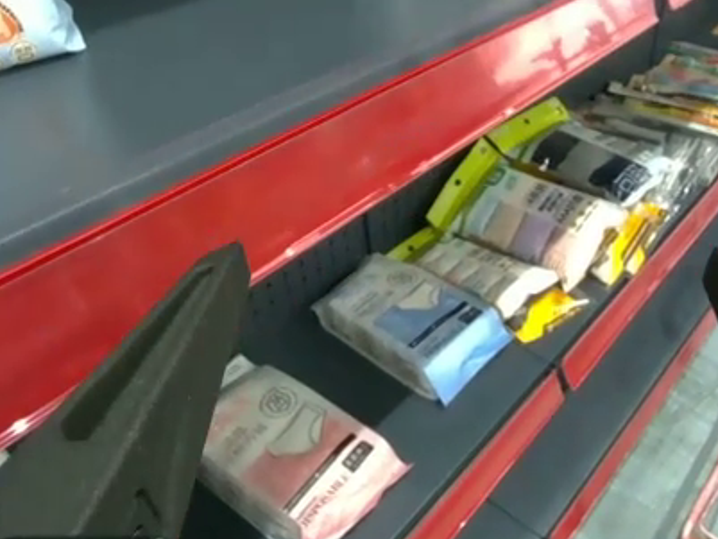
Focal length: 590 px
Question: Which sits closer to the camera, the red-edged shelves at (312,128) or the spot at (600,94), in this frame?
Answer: the red-edged shelves at (312,128)

